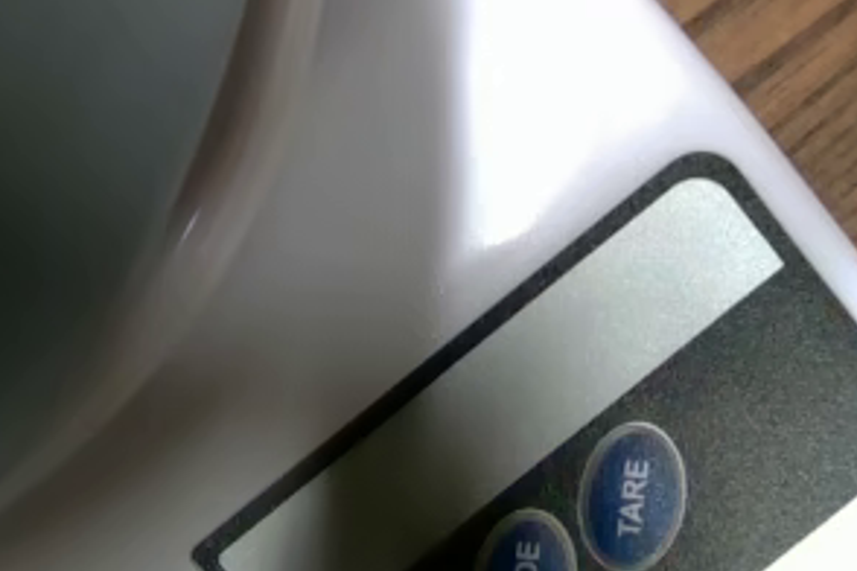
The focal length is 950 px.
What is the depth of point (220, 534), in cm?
9.8
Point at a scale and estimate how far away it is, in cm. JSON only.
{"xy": [552, 386], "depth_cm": 9.8}
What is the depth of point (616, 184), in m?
0.097
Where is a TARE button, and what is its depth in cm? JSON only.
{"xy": [631, 499], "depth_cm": 9.8}
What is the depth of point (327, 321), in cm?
9.8
